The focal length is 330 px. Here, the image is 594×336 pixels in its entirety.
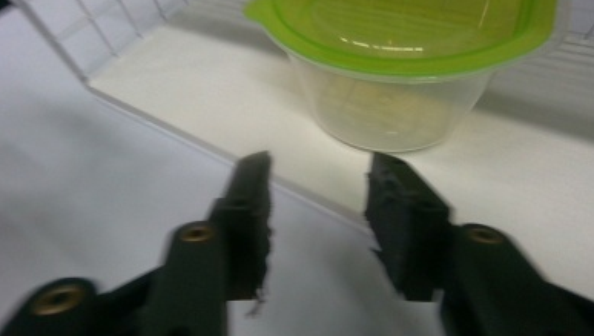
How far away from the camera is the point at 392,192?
85mm

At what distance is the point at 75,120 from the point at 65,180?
0.051 meters

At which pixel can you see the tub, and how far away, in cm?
(399, 66), 10.5 cm

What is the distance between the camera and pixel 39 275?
0.514 ft

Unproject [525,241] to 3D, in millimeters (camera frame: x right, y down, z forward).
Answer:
(86, 28, 128)

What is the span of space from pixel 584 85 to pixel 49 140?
30.7cm

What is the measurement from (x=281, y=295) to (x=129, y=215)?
0.091 meters

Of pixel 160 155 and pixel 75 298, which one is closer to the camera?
pixel 75 298

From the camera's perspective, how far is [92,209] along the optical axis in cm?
17.6

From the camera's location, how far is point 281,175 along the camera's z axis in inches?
6.23

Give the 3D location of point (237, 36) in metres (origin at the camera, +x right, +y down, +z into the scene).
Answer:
(-0.041, -0.091, 0.228)

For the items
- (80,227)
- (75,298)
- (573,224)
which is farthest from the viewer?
(80,227)

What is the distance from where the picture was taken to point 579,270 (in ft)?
0.393

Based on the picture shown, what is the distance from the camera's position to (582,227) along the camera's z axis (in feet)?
0.420

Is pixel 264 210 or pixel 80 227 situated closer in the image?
pixel 264 210

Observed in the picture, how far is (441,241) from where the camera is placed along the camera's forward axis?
7.7cm

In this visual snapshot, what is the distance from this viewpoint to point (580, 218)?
0.130 meters

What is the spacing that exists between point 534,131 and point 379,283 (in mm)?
100
